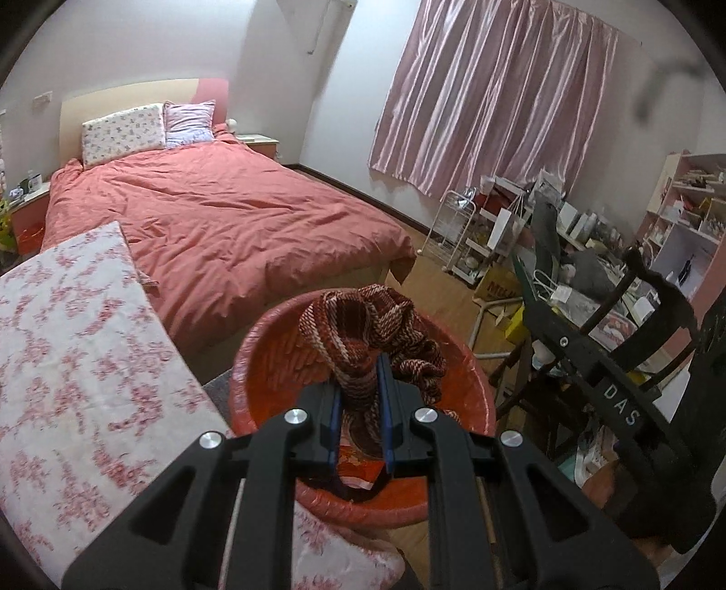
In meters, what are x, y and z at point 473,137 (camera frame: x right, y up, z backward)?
(0.862, 1.233, -1.791)

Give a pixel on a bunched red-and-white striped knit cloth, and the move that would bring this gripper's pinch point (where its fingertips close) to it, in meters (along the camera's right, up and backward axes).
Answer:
(363, 327), offset (0.001, 0.022, 0.017)

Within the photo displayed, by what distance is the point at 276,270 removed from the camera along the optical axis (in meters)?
0.732

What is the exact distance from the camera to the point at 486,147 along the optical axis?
5.724 ft

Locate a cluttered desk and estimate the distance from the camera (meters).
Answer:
[585, 281], 0.892 meters

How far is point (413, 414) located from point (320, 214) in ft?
3.443

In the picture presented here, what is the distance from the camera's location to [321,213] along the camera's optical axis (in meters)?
1.051

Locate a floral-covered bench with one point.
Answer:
(77,354)

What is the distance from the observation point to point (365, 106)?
225.6cm

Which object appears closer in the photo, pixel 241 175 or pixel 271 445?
pixel 271 445

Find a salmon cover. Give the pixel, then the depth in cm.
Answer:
(217, 218), 88.2 cm

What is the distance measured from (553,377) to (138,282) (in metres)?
1.064

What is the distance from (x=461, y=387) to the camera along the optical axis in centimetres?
31.4

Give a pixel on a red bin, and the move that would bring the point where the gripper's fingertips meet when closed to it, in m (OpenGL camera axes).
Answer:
(272, 363), offset (-0.103, -0.043, -0.175)

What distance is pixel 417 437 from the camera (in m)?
0.071

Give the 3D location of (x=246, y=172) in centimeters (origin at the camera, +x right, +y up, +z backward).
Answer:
(-61.4, 65.4, -128.5)

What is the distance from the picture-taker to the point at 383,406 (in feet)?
0.276

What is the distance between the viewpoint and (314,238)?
0.898m

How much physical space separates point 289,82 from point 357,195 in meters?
1.431

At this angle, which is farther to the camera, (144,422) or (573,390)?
(573,390)

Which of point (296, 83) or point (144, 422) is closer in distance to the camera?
point (144, 422)

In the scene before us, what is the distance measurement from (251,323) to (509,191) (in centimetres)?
164.4
